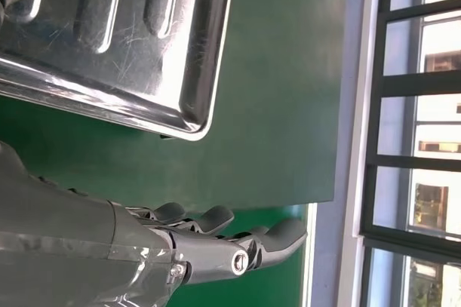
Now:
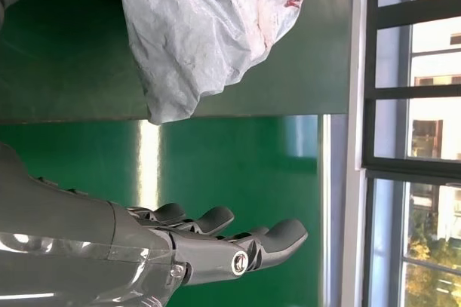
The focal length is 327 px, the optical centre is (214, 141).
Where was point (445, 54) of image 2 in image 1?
[450, 126]
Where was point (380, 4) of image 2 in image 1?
[385, 72]
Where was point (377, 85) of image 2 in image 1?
[379, 151]
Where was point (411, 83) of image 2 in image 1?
[415, 150]
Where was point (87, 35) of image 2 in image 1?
[17, 140]
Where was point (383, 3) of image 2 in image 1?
[388, 72]
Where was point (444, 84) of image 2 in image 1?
[448, 155]
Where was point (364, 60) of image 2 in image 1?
[368, 124]
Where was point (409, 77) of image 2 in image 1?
[413, 145]
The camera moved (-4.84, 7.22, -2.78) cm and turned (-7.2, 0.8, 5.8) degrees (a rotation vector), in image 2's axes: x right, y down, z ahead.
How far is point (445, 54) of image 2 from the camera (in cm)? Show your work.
Match in image 1: (450, 126)
Lens distortion: small
Corrected for the turn = (450, 126) rotated by (7.2, -0.8, -5.8) degrees = (443, 61)
Shift in y = 61 − 54 = 7 px, too small to triangulate
Estimated depth ≈ 257.5 cm
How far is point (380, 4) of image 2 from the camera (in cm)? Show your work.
Match in image 1: (385, 72)
Lens distortion: small
Corrected for the turn = (385, 72) rotated by (7.2, -0.8, -5.8) degrees = (376, 11)
Shift in y = 11 − 4 = 7 px, too small to triangulate
Estimated depth ≈ 277.2 cm
